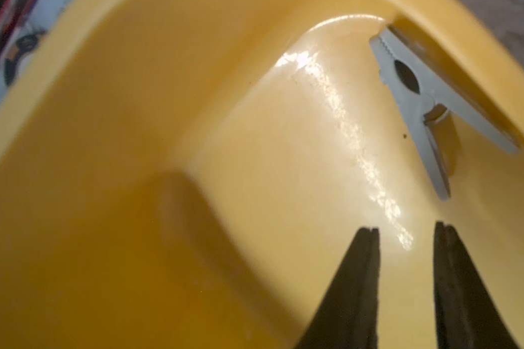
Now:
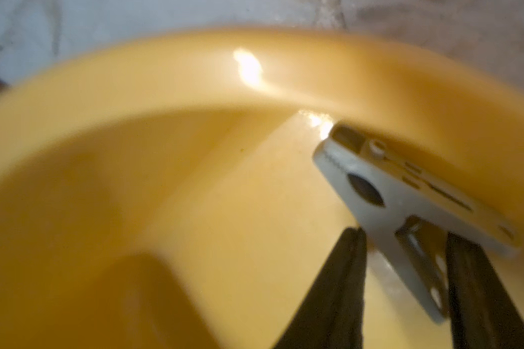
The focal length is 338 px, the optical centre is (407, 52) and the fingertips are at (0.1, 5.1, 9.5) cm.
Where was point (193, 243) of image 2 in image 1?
[213, 163]
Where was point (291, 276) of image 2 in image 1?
[292, 188]
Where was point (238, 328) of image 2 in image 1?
[252, 234]
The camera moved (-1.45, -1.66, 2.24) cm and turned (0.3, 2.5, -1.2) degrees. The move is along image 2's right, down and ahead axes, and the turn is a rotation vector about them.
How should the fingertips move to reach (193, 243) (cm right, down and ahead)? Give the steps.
In image 1: (213, 163)
Lens distortion: small
Corrected for the turn = (213, 163) rotated by (-0.3, -2.5, 1.2) degrees = (190, 164)
Shift in y = 164 - 243 = -79 px
Pixels from centre = 164 - 52 = 112 px
Depth = (focal length · move down - pixels from centre · move ahead) / shift = (338 · (-1.66) - 112 · 2.24) / (-79) = (-561.08 - 250.88) / (-79) = -811.96 / (-79) = 10.3 cm
Right of the camera ≈ -6.5 cm
Down from the camera ≈ 5.5 cm
From the fingertips = (right, down, depth) - fingertips = (-6.5, 5.5, 10.3) - (0.1, 5.1, 9.5) = (-6.6, 0.4, 0.8) cm
Would closing now pinch that exact spot? no
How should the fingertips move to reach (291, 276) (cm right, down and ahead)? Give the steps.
In image 1: (292, 188)
Lens distortion: small
Corrected for the turn = (292, 188) rotated by (-0.3, -2.5, 1.2) degrees = (272, 190)
Shift in y = 190 - 276 = -86 px
Pixels from centre = 190 - 52 = 138 px
Depth = (focal length · move down - pixels from centre · move ahead) / shift = (338 · (-1.66) - 138 · 2.24) / (-86) = (-561.08 - 309.12) / (-86) = -870.2 / (-86) = 10.1 cm
Right of the camera ≈ -3.5 cm
Down from the camera ≈ 6.3 cm
From the fingertips = (right, down, depth) - fingertips = (-3.5, 6.3, 10.1) - (0.1, 5.1, 9.5) = (-3.6, 1.2, 0.6) cm
Would closing now pinch that exact spot? maybe
